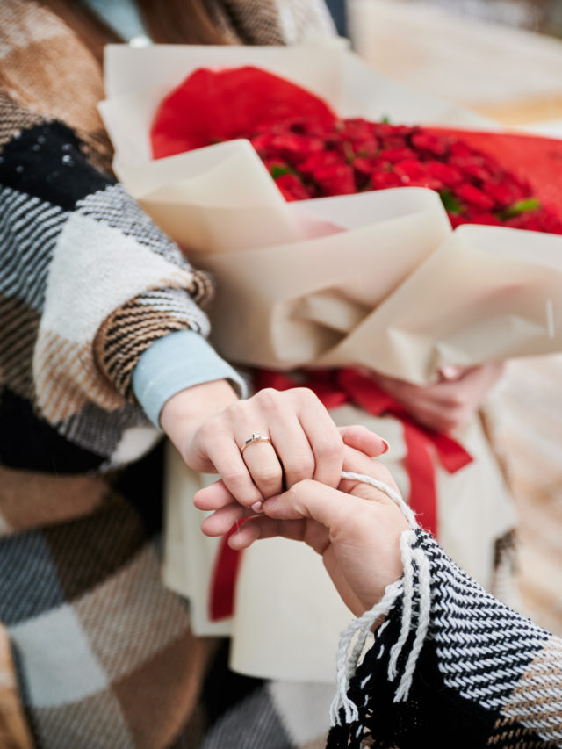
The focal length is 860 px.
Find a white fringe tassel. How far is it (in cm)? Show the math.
Location: (385, 609)
Edge pixels: (351, 722), (411, 509)
Size in pixels = sqrt((411 - 351)^2 + (722 - 509)^2) = 221 px
Real size: about 11.0 cm
Depth = focal length * real size / size in pixels = 860 * 11.0 / 221 = 42.8 cm
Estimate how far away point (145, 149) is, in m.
0.629
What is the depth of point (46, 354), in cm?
55.0
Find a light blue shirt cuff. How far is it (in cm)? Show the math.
Location: (178, 370)
Edge pixels: (133, 384), (223, 359)
Size in pixels = sqrt((223 - 133)^2 + (384 - 359)^2) = 93 px
Real size: about 5.6 cm
Depth = focal length * real size / size in pixels = 860 * 5.6 / 93 = 51.8 cm
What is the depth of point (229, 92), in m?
0.651
